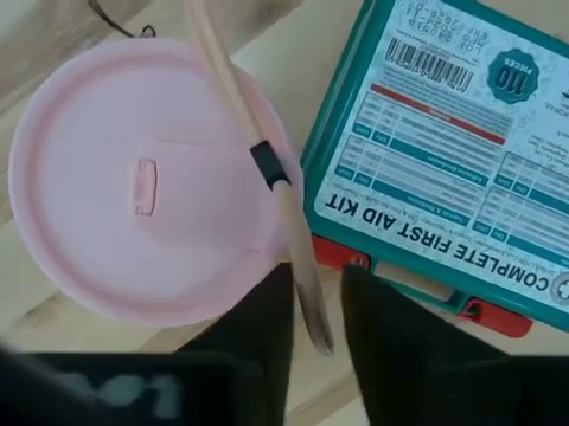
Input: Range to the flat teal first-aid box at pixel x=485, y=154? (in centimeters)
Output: 15.8 centimeters.
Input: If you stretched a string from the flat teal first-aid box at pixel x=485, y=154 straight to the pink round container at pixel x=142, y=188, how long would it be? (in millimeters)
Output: 134 millimeters.
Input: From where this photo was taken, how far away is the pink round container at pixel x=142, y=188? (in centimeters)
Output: 12.1 centimeters.
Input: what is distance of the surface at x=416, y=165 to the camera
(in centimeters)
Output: 15.8 centimeters.
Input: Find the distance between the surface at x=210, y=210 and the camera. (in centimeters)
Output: 12.3 centimeters.
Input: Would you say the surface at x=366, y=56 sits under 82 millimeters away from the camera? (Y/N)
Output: N.
